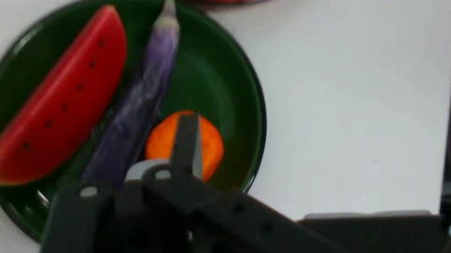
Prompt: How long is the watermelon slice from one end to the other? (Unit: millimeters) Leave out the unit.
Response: 142

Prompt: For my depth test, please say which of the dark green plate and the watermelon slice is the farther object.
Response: dark green plate

